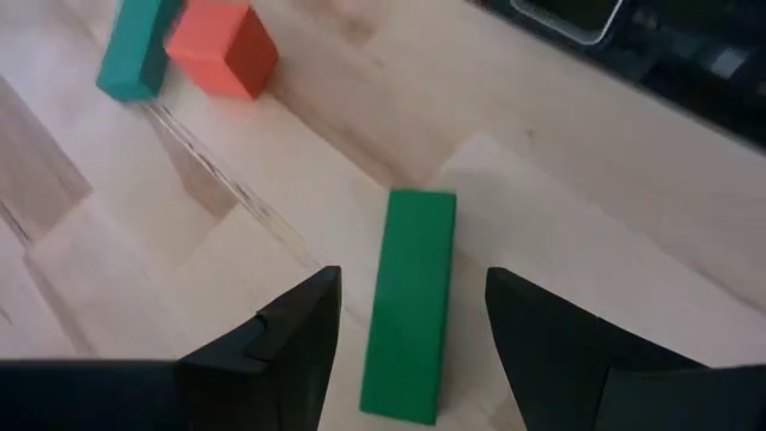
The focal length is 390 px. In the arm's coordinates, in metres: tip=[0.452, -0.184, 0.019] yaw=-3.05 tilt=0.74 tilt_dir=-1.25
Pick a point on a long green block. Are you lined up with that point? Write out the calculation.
Long green block: at (408, 304)
Where the gripper would land, going straight down: (427, 295)
Offset right in the image ≈ -0.006 m
Offset up in the image ≈ -0.002 m
Image right, in the arm's axes = (cos(yaw), sin(yaw)) = (cos(-3.05), sin(-3.05)) = (-0.996, -0.091)
Image up, in the arm's axes = (-sin(yaw), cos(yaw)) = (0.091, -0.996)
Move = offset right × image right + offset up × image up = -0.006 × (-0.996, -0.091) + (-0.002) × (0.091, -0.996) = (0.006, 0.003) m
New position = tip + move = (0.452, -0.184) + (0.006, 0.003) = (0.458, -0.181) m
Length of the move = √(0.006² + 0.003²) = 0.007 m
Lined up (within 0.02 m)? 0.007 < 0.02, so yes
